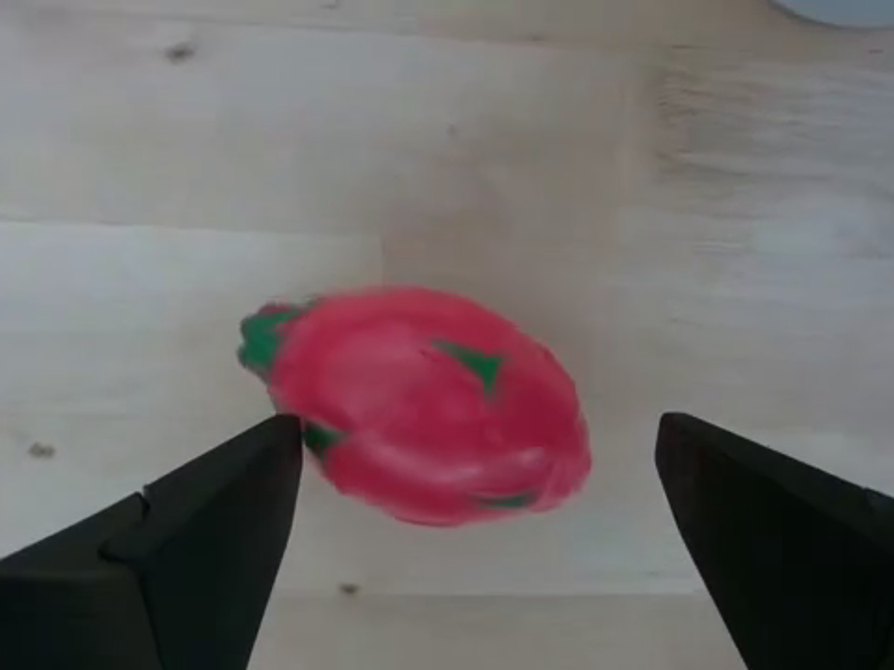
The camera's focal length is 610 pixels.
Q: in the gripper's own frame, how should the end effector translate to align with the red toy fruit located at (423, 404)? Answer in a sentence.

The offset is 11 millimetres to the left and 8 millimetres up.

Depth to the red toy fruit located at (423, 404), please. Answer in a sentence.

It's about 108 millimetres away.

